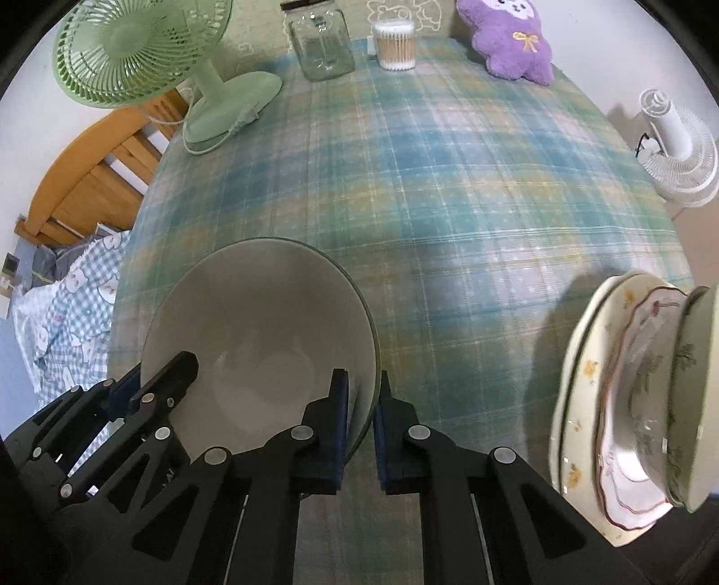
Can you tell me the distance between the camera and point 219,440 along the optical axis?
130 mm

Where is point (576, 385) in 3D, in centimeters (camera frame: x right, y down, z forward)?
(12.1, 4.3, 11.3)

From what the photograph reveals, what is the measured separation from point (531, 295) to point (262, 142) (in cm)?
30.6

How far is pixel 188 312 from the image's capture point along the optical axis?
0.136 metres

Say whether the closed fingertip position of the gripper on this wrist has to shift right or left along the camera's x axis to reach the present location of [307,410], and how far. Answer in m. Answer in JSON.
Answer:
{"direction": "left", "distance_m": 0.018}

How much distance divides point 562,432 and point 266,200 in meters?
0.285

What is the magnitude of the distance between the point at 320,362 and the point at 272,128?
27.9 cm

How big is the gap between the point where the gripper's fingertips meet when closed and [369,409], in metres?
0.035

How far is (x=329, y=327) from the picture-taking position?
13.6cm

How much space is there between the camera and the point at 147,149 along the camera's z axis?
0.412m

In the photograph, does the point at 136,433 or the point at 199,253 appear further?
the point at 199,253

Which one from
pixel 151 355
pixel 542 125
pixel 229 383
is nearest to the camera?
pixel 151 355

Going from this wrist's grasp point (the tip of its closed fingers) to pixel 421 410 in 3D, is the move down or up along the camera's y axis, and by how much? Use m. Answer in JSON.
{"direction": "down", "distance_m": 0.028}

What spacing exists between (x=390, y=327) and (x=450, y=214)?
10.0 cm

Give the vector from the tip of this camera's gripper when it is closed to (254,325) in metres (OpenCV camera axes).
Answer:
(-0.061, -0.026, 0.024)

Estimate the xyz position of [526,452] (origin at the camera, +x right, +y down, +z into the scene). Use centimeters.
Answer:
(11.3, 9.6, 14.1)

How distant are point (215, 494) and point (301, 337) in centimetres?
10.4

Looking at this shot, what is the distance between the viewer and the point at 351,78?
28.0 centimetres

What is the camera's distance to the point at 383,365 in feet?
0.573

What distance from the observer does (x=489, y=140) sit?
21.6 centimetres

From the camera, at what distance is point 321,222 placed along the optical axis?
213 millimetres

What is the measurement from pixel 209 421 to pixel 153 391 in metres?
0.043

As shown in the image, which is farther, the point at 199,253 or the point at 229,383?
the point at 199,253

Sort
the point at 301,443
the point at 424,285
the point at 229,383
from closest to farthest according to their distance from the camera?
the point at 301,443 < the point at 229,383 < the point at 424,285

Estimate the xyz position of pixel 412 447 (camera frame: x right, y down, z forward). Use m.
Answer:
(0.016, 0.040, 0.072)

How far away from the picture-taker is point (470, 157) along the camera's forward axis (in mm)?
211

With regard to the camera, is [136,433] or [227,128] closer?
[136,433]
